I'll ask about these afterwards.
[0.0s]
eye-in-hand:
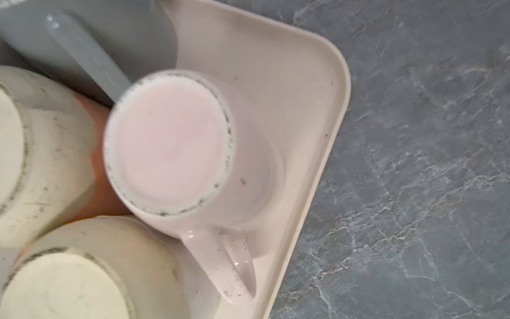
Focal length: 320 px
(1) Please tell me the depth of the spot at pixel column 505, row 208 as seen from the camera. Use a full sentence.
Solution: The estimated depth of the spot at pixel column 505, row 208 from the camera is 19.7 centimetres.
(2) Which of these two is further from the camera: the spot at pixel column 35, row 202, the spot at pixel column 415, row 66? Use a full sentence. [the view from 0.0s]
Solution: Of the two, the spot at pixel column 35, row 202 and the spot at pixel column 415, row 66, the farther is the spot at pixel column 415, row 66.
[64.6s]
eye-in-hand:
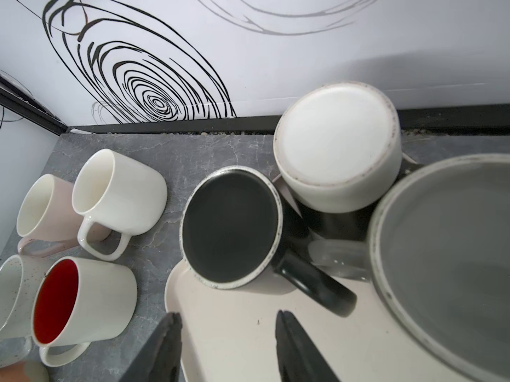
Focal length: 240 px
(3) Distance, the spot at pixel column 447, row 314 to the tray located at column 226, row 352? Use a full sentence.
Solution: Measured point to point, the spot at pixel column 447, row 314 and the tray located at column 226, row 352 are 19.2 centimetres apart.
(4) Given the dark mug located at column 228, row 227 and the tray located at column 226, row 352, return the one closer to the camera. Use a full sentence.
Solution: Between the tray located at column 226, row 352 and the dark mug located at column 228, row 227, the nearer to the camera turns out to be the dark mug.
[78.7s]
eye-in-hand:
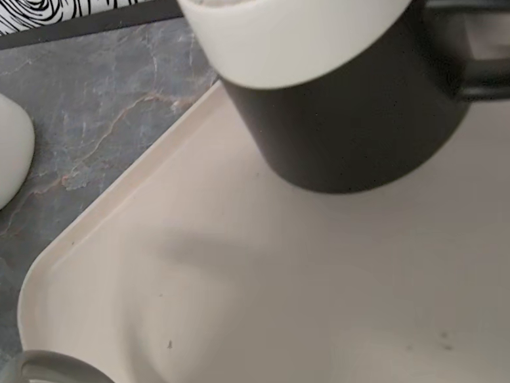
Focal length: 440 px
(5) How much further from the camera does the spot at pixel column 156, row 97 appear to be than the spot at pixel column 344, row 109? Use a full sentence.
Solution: The depth of the spot at pixel column 156, row 97 exceeds that of the spot at pixel column 344, row 109 by 12.0 centimetres.
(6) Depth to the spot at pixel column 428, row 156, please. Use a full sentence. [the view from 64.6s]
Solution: Looking through the camera, the spot at pixel column 428, row 156 is about 21.9 centimetres away.
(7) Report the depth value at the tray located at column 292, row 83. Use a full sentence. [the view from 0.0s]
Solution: The tray located at column 292, row 83 has a depth from the camera of 22.0 centimetres.
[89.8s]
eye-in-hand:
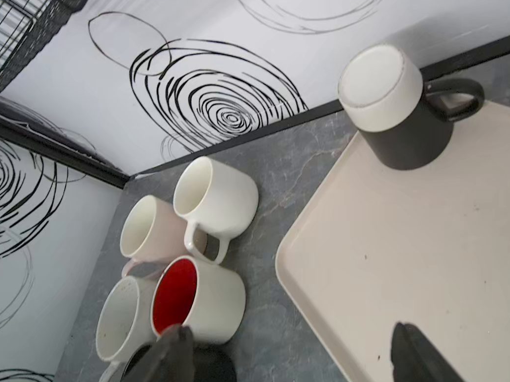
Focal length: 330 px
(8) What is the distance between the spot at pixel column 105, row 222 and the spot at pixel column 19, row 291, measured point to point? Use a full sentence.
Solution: The vector from the spot at pixel column 105, row 222 to the spot at pixel column 19, row 291 has a length of 20.3 centimetres.
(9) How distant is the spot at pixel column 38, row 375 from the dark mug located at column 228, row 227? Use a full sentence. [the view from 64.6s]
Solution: The 3D distance between the dark mug located at column 228, row 227 and the spot at pixel column 38, row 375 comes to 37.1 centimetres.
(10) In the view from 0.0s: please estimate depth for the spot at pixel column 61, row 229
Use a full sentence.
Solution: The spot at pixel column 61, row 229 is at a depth of 13.7 centimetres.
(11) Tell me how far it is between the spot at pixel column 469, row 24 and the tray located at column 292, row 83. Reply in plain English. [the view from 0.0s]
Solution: Straight-line distance, the spot at pixel column 469, row 24 to the tray located at column 292, row 83: 11.6 centimetres.
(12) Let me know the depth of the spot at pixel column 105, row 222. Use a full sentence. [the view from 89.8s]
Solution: The range from the camera to the spot at pixel column 105, row 222 is 87.7 centimetres.
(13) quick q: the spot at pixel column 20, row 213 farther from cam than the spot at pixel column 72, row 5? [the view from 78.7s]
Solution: Nope.
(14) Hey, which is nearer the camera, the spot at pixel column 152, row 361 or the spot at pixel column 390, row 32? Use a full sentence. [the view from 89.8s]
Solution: Of the spot at pixel column 152, row 361 and the spot at pixel column 390, row 32, the one in front from the camera's view is the spot at pixel column 152, row 361.
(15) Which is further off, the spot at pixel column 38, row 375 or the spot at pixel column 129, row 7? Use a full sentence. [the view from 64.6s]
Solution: Ranking the spot at pixel column 38, row 375 and the spot at pixel column 129, row 7 by depth, the farther comes out as the spot at pixel column 38, row 375.
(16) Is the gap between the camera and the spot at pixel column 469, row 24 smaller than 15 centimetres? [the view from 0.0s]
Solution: Nope.
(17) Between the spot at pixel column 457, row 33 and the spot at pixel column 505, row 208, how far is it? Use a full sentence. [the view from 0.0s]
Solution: The spot at pixel column 457, row 33 lies at a distance from the spot at pixel column 505, row 208 of about 10.8 centimetres.
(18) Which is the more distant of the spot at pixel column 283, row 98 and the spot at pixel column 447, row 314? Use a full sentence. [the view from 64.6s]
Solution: Ranking the spot at pixel column 283, row 98 and the spot at pixel column 447, row 314 by depth, the farther comes out as the spot at pixel column 283, row 98.
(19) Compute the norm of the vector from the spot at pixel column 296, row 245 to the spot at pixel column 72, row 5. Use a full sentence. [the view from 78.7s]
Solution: The vector from the spot at pixel column 296, row 245 to the spot at pixel column 72, row 5 has a length of 32.0 centimetres.
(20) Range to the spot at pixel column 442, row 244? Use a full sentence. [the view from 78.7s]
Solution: From the lens, the spot at pixel column 442, row 244 is about 18.7 centimetres away.
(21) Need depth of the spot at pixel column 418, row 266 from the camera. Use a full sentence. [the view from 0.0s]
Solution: The range from the camera to the spot at pixel column 418, row 266 is 19.8 centimetres.
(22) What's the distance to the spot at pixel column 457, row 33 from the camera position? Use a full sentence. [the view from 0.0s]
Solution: From where the picture was taken, the spot at pixel column 457, row 33 is about 21.6 centimetres away.
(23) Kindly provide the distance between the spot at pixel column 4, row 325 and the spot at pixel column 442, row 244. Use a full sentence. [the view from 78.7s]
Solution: A straight line from the spot at pixel column 4, row 325 to the spot at pixel column 442, row 244 would be 25.5 centimetres long.
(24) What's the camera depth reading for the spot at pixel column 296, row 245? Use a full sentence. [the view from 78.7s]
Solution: The range from the camera to the spot at pixel column 296, row 245 is 20.7 centimetres.
